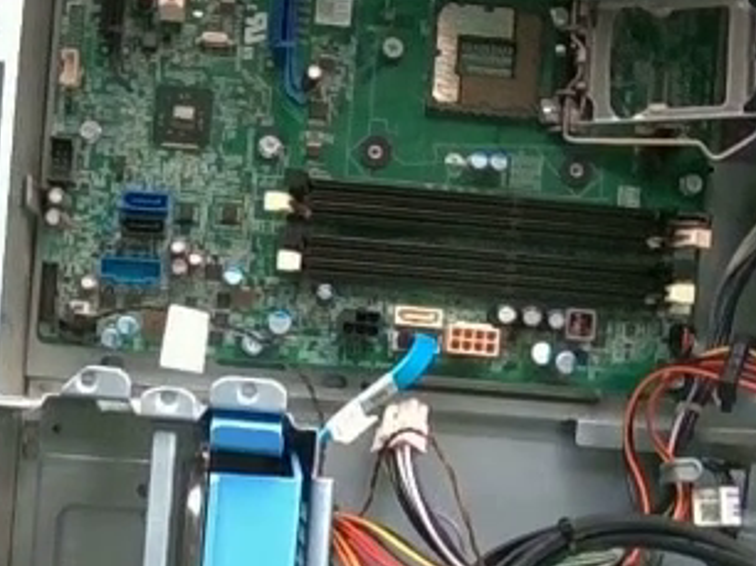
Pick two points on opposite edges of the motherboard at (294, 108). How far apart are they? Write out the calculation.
Physical span ≈ 24.9 cm
Endpoints: (50, 108), (737, 108)
Span in the image = 737 − 50 = 687 px
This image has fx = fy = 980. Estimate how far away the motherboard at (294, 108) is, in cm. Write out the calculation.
Distance = focal length × physical span / span in the image = 980 × 24.9 / 687 = 35.5 cm
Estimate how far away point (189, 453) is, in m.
0.23
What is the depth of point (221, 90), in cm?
36.7
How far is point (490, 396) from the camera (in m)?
0.38
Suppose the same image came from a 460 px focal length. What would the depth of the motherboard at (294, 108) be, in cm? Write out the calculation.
Distance = focal length × physical span / span in the image = 460 × 24.9 / 687 = 16.7 cm
